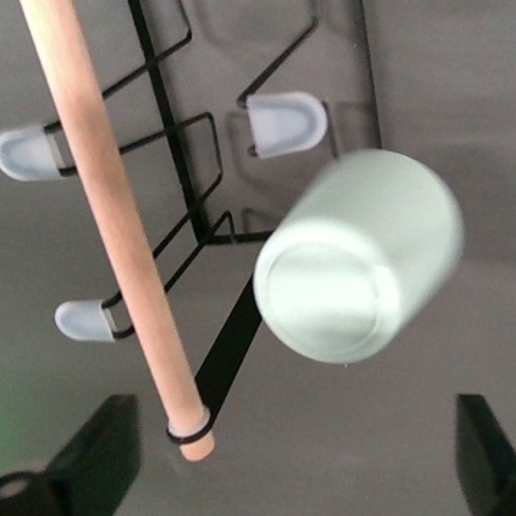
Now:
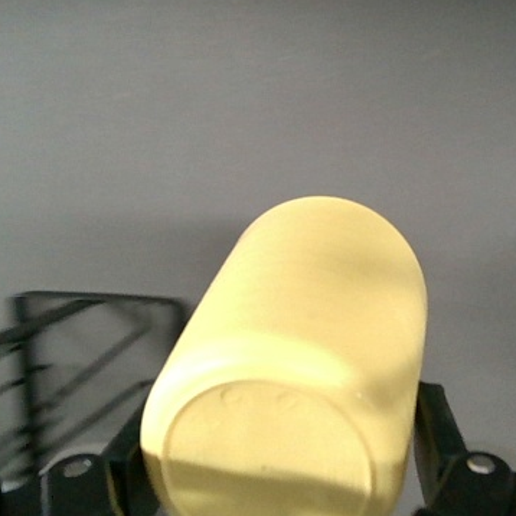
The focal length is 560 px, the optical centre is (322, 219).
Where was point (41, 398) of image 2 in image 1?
[151, 21]
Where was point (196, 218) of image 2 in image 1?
out of view
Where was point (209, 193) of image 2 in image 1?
out of view
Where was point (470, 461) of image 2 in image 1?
on the gripper
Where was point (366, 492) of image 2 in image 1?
moved
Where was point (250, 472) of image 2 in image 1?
moved
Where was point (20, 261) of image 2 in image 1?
out of view
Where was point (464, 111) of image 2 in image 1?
out of view
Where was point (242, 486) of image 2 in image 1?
moved
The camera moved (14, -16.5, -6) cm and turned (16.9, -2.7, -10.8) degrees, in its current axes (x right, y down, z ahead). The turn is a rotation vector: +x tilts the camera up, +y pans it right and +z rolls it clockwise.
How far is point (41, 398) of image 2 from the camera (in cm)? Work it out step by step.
In image 1: (151, 21)
Lens distortion: small
With the camera's turn undone = (151, 21) rotated by (-16.9, 2.7, 10.8) degrees = (211, 171)
Shift in y = 171 − 398 = -227 px
Pixels from centre = 171 − 219 = -48 px
Depth = (focal length × move down − pixels from centre × move ahead) ÷ shift = (560 × (-16.5) − (-48) × (-6)) ÷ (-227) = (-9240 − 288) ÷ (-227) = -9528 ÷ (-227) = 42.0 cm
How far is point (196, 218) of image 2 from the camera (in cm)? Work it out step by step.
In image 1: out of view, so can't triangulate
Depth ≈ 35.9 cm
